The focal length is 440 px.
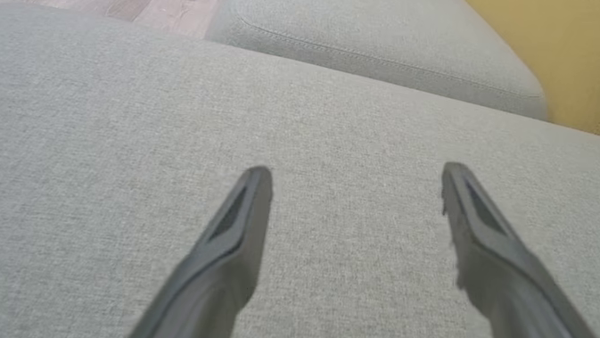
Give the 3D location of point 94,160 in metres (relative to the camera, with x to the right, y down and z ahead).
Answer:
(-0.116, -0.006, 0.263)

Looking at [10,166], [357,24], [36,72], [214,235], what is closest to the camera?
[214,235]

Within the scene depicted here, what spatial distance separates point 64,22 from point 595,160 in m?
0.528

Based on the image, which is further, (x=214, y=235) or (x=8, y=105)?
(x=8, y=105)

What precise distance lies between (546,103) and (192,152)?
639 mm

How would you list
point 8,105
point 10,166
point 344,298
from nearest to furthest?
1. point 344,298
2. point 10,166
3. point 8,105

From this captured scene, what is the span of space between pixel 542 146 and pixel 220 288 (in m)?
0.413

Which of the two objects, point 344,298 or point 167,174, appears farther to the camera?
point 167,174

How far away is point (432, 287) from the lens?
23.6cm

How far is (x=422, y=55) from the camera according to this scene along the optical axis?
2.064ft

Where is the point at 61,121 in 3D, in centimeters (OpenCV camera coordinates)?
(-14.6, -3.0, 28.5)

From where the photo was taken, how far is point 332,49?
1.967 feet

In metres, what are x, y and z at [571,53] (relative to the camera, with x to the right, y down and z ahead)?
(0.473, -0.200, 0.696)

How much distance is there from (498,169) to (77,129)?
0.305 m

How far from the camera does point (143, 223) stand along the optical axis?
0.234 meters

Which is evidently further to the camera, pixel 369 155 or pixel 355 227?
pixel 369 155

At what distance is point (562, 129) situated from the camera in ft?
1.543

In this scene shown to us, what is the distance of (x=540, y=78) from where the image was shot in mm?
771

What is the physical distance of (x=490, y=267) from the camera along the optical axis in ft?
0.246

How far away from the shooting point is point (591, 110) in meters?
0.652

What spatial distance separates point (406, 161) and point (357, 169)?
0.045m

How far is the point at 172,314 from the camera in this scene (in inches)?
2.76

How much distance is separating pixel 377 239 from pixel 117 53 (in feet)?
0.873
